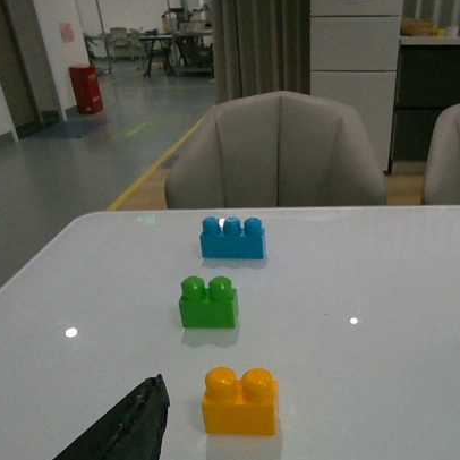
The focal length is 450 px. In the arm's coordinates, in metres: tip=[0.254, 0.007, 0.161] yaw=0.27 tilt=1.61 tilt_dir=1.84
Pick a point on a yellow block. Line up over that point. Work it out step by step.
Yellow block: pixel (239, 401)
Where the gripper would land: below the image
Offset right in the image ~ -0.049 m
Offset up in the image ~ 0.212 m
Image right, in the arm's axes = (cos(yaw), sin(yaw)) = (cos(0.27), sin(0.27)) = (0.964, 0.267)
Image up, in the arm's axes = (-sin(yaw), cos(yaw)) = (-0.267, 0.964)
Move = offset right * image right + offset up * image up = -0.049 * (0.964, 0.267) + 0.212 * (-0.267, 0.964) = (-0.104, 0.191) m
Goal = tip + move = (0.254, 0.007) + (-0.104, 0.191) = (0.150, 0.198) m
Distance to move = sqrt((-0.104)**2 + 0.191**2) = 0.217 m
Lined up before the move (within 0.02 m)? 0.217 >= 0.02, so no
